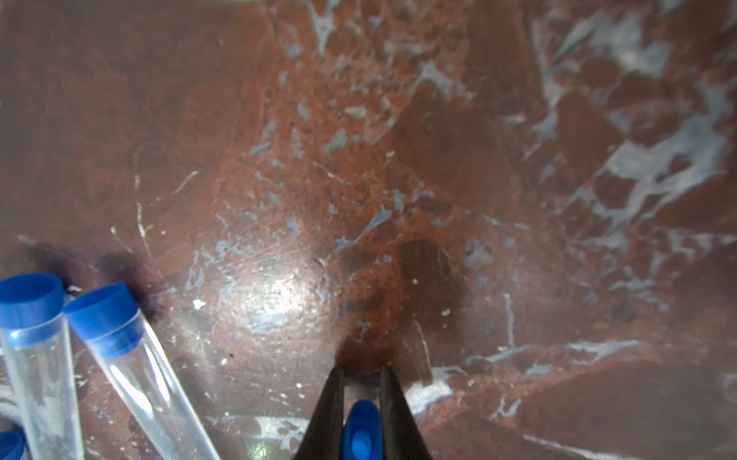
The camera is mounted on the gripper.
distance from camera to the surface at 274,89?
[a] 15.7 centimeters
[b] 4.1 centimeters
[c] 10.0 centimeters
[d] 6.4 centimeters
[d]
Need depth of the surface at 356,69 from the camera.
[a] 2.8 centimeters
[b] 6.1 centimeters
[b]
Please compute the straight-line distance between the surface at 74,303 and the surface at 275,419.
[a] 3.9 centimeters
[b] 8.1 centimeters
[b]
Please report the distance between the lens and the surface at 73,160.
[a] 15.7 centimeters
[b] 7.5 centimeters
[b]
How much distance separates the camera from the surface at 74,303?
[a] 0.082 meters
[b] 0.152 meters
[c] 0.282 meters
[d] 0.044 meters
[a]
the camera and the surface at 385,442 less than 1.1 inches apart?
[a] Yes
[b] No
[b]
